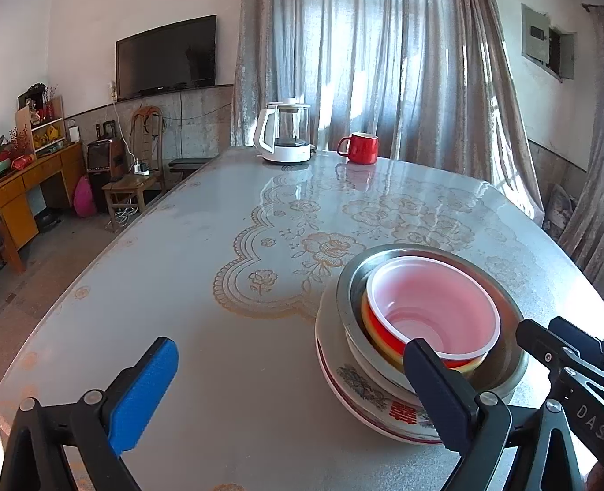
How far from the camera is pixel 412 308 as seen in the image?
23.4cm

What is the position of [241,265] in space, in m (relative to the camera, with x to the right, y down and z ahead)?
(-0.075, 0.025, 0.330)

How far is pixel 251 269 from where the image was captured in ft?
1.067

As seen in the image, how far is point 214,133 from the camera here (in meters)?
1.953

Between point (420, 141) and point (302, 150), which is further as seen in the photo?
point (420, 141)

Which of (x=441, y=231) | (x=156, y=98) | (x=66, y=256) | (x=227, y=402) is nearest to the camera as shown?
(x=227, y=402)

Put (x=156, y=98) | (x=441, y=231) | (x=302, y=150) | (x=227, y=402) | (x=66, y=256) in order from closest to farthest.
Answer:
(x=227, y=402) < (x=441, y=231) < (x=302, y=150) < (x=66, y=256) < (x=156, y=98)

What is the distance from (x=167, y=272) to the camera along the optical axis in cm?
30.7

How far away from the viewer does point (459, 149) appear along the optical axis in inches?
60.89

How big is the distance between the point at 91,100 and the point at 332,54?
2.230 metres

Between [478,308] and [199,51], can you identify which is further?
[199,51]

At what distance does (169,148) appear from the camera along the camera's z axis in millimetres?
2012

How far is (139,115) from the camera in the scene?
1804mm

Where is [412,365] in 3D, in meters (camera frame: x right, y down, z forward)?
(0.044, 0.047, 0.093)

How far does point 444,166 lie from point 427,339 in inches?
71.61

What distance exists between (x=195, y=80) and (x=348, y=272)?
7.034 feet

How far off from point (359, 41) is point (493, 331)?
1.922 meters

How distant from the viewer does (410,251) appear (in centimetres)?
24.9

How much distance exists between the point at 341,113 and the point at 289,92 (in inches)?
15.45

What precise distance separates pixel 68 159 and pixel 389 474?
3040mm

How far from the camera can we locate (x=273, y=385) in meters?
0.199

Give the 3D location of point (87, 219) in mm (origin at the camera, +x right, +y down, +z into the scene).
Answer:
(-2056, -288, 1995)

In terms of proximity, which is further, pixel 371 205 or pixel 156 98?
pixel 156 98
